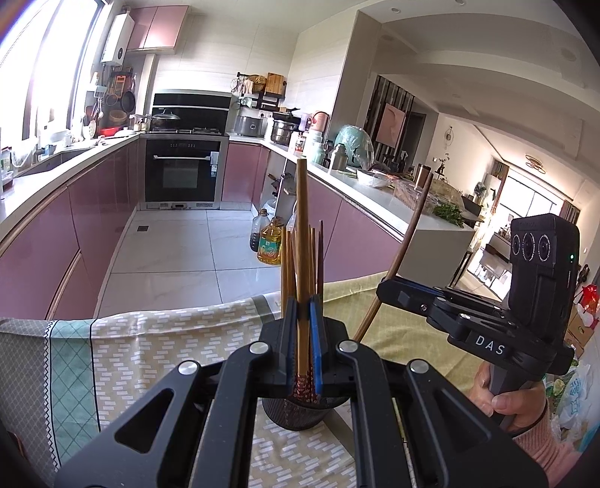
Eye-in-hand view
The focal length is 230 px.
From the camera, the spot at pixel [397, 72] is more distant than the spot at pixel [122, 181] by 1.0 m.
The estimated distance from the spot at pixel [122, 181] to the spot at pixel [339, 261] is 1.7 m.
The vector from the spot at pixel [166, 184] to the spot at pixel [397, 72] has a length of 3.3 m.
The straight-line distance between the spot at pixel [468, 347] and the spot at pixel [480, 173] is 7.2 m.
